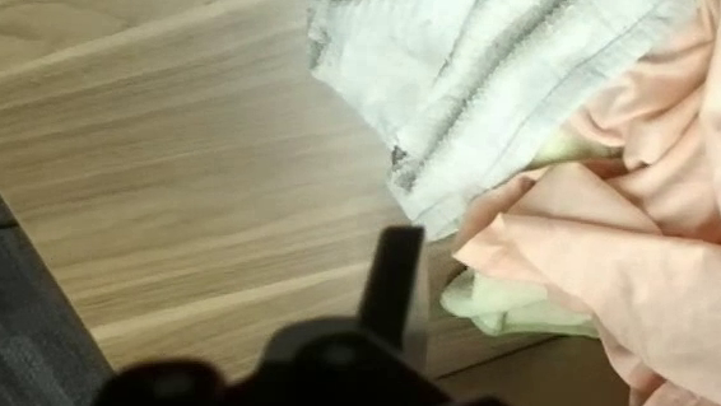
### For this image, determine the depth of the spot at 694,259.
A) 106.7 cm B) 65.1 cm C) 24.3 cm D) 39.8 cm
D

### For this image, determine the depth of the spot at 80,271.
A) 28.1 cm B) 13.3 cm C) 59.5 cm
C

### For this image, determine the depth of the spot at 568,171.
A) 77.8 cm B) 43.6 cm
B

### For this image, determine the depth of the spot at 466,150.
A) 11.5 cm B) 46.2 cm C) 23.0 cm
B

### For this image, determine the depth of the spot at 49,167.
A) 55.9 cm B) 15.9 cm C) 29.8 cm D) 104.8 cm
A

